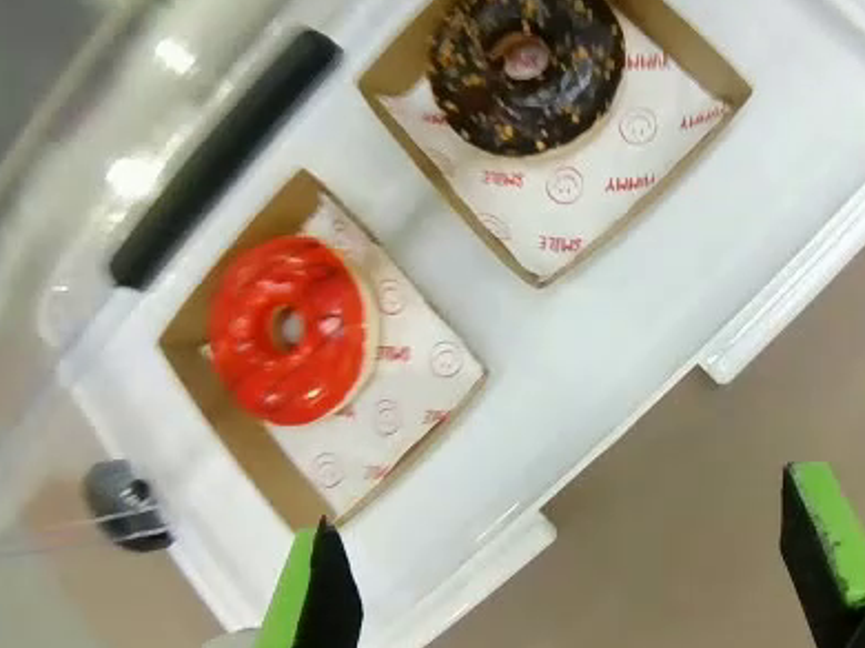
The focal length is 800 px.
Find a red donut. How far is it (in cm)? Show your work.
Position in the image: (291, 309)
Opposite edges: (249, 249), (332, 414)
Apparent size = sqrt((332 - 249)**2 + (414 - 249)**2) = 185 px
True size ~ 9.0 cm
Depth = focal length * true size / apparent size = 800 * 9.0 / 185 = 38.9 cm
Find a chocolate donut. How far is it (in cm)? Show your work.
Position in the image: (526, 49)
Opposite edges: (434, 89), (619, 28)
Apparent size = sqrt((619 - 434)**2 + (89 - 28)**2) = 195 px
True size ~ 9.0 cm
Depth = focal length * true size / apparent size = 800 * 9.0 / 195 = 36.9 cm
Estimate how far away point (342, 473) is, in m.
0.389
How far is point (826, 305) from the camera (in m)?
0.344
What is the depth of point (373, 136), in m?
0.403
